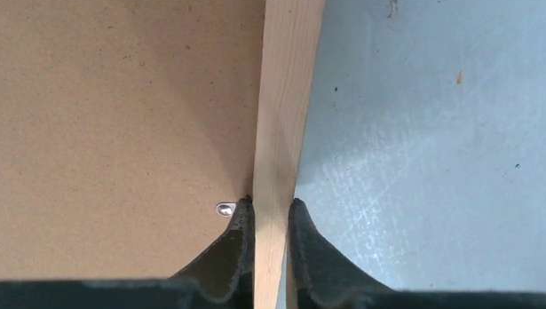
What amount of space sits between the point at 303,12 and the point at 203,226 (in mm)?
103

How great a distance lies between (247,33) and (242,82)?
16 mm

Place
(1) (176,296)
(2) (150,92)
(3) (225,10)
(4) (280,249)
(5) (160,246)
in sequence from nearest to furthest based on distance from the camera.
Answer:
1. (1) (176,296)
2. (3) (225,10)
3. (2) (150,92)
4. (4) (280,249)
5. (5) (160,246)

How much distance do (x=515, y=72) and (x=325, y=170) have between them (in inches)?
2.81

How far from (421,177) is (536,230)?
0.185 ft

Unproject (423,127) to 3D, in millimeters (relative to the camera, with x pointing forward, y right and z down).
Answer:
(134, 53, -9)

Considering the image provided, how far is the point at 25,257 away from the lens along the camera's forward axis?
0.204 metres

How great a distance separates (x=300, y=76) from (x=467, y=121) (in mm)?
61

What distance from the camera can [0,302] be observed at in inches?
1.27

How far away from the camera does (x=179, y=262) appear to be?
0.186 m

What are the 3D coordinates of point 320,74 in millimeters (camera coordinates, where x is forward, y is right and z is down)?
(128, 16, -27)

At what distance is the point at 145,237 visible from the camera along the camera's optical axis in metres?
0.180

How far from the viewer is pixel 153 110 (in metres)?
0.138

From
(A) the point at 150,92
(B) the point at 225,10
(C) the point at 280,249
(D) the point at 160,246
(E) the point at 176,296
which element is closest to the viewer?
(E) the point at 176,296

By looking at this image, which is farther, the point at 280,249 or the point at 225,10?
the point at 280,249

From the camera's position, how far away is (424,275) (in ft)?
0.585

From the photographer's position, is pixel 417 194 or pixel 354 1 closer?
pixel 354 1

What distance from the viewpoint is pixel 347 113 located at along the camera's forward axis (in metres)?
0.135

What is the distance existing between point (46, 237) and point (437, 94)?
0.190 m

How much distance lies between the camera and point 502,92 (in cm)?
12.3

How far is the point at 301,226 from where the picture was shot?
11.1 centimetres

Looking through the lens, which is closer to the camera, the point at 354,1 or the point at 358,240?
the point at 354,1

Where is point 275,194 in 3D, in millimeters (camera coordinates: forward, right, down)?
(150, 1, 16)
